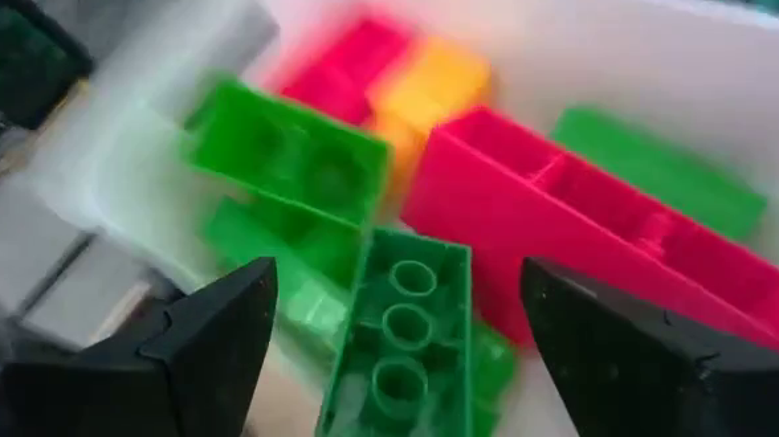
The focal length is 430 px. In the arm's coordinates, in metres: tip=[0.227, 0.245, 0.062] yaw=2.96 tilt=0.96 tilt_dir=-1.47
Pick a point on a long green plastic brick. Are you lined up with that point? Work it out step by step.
Long green plastic brick: pixel (400, 389)
Spot straight below the gripper: (406, 277)
Error right in the image: about -0.002 m
Error up in the image: about -0.027 m
Image right, in the arm's axes = (cos(yaw), sin(yaw)) = (cos(2.96), sin(2.96)) = (-0.984, 0.181)
Image up, in the arm's axes = (-sin(yaw), cos(yaw)) = (-0.181, -0.984)
Move = error right * image right + error up * image up = -0.002 * (-0.984, 0.181) + (-0.027) * (-0.181, -0.984) = (0.007, 0.026) m
New position = tip + move = (0.227, 0.245) + (0.007, 0.026) = (0.234, 0.271) m
Length of the move = sqrt(0.007^2 + 0.026^2) = 0.027 m
Lined up (within 0.02 m)? 0.027 >= 0.02, so no
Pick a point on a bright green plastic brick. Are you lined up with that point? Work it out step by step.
Bright green plastic brick: pixel (304, 160)
Spot straight below the gripper: (406, 277)
Error right in the image: about -0.036 m
Error up in the image: about 0.049 m
Image right, in the arm's axes = (cos(yaw), sin(yaw)) = (cos(2.96), sin(2.96)) = (-0.984, 0.181)
Image up, in the arm's axes = (-sin(yaw), cos(yaw)) = (-0.181, -0.984)
Move = error right * image right + error up * image up = -0.036 * (-0.984, 0.181) + 0.049 * (-0.181, -0.984) = (0.027, -0.055) m
New position = tip + move = (0.227, 0.245) + (0.027, -0.055) = (0.254, 0.190) m
Length of the move = sqrt(0.027^2 + (-0.055)^2) = 0.061 m
Lined up (within 0.02 m)? 0.061 >= 0.02, so no
